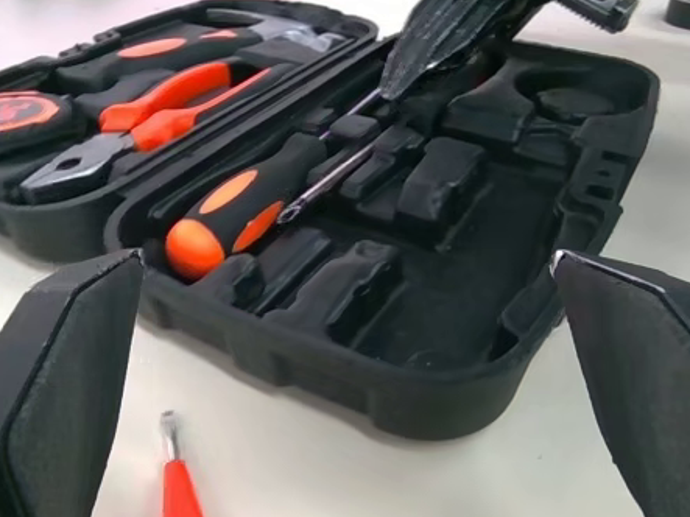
- nearer the camera, the surface at (418, 98) or the surface at (396, 435): The surface at (396, 435).
- camera range to the surface at (183, 383): 177mm.
- estimated 3D distance, the surface at (503, 168) to the surface at (396, 435): 145mm.
